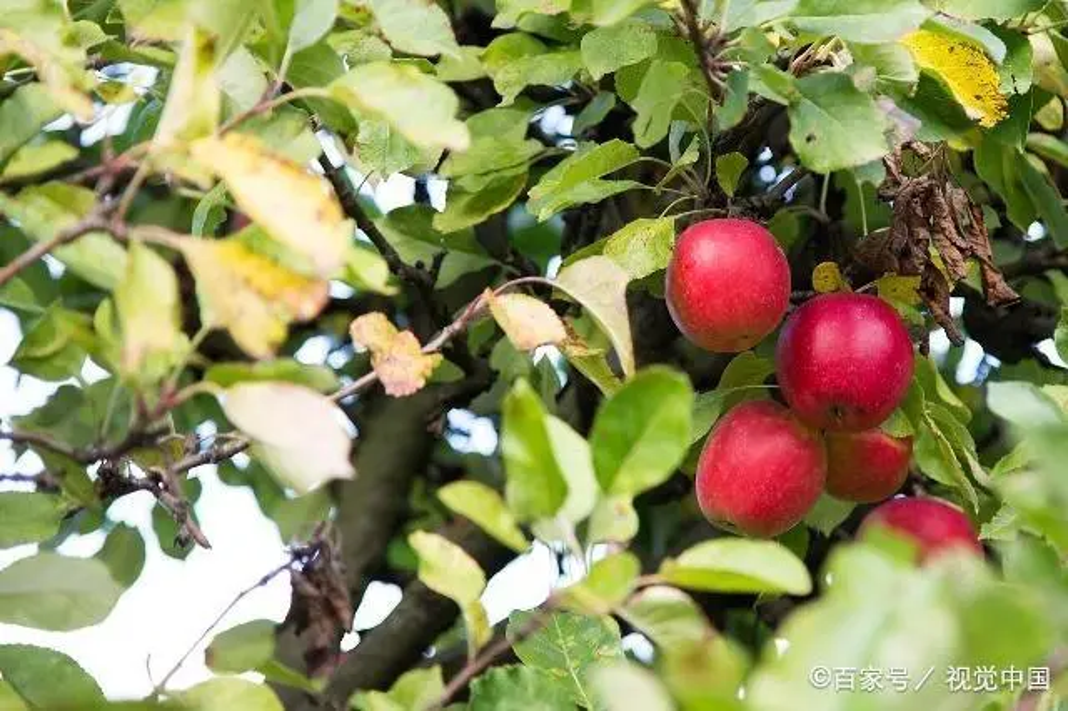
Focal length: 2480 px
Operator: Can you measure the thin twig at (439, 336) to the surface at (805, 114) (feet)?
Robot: 0.7 ft.
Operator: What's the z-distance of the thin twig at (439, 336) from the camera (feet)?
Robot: 4.1 ft.
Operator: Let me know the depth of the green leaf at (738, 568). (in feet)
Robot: 3.3 ft.
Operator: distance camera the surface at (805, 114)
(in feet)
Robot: 4.1 ft.
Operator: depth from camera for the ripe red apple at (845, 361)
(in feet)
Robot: 4.4 ft.
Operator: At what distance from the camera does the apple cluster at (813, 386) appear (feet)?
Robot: 4.4 ft.
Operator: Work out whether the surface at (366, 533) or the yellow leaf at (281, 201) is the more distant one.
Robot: The surface at (366, 533).
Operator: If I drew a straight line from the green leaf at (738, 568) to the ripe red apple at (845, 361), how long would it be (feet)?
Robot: 1.2 ft.
